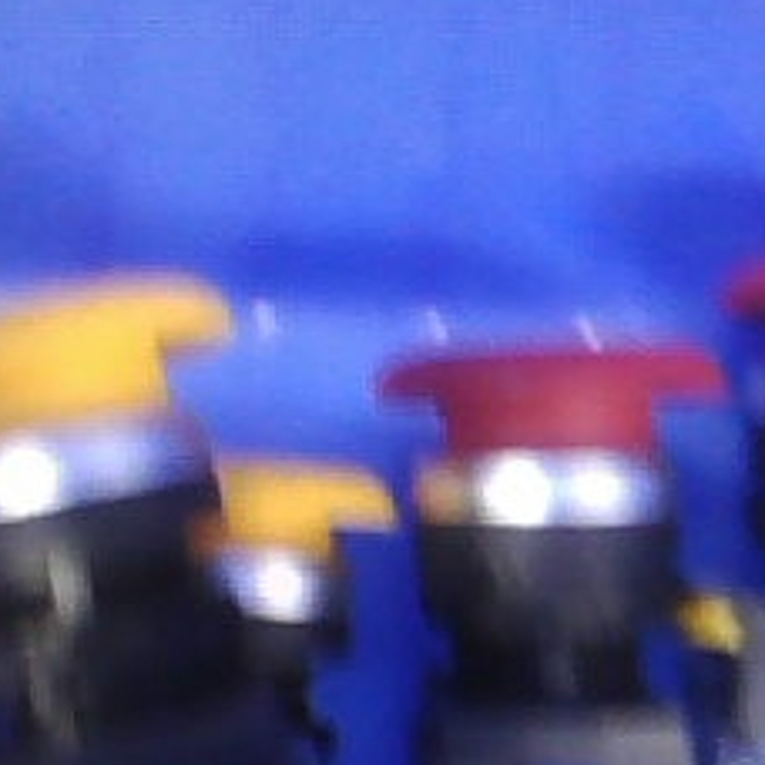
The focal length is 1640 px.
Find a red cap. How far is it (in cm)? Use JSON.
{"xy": [545, 397], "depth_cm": 17.3}
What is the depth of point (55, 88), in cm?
21.1
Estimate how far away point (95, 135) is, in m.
0.211
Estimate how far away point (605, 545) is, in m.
0.174
